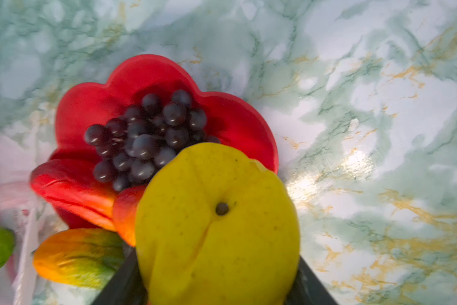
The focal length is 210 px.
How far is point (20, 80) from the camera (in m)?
0.27
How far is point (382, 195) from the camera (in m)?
0.19
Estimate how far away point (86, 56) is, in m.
0.24
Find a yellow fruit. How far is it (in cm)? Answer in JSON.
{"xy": [219, 264], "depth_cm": 6.5}
